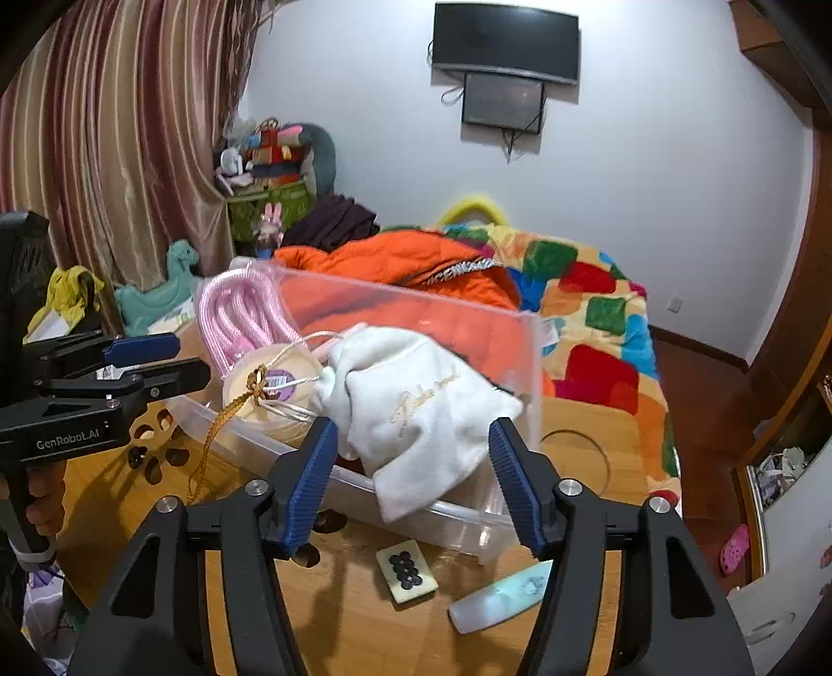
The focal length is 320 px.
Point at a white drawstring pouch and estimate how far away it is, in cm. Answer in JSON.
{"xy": [408, 407], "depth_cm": 12.7}
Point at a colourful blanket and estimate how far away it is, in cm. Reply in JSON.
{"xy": [599, 360], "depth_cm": 53.6}
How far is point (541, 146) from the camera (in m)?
1.292
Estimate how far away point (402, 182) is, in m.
1.657
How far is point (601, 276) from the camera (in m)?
0.699
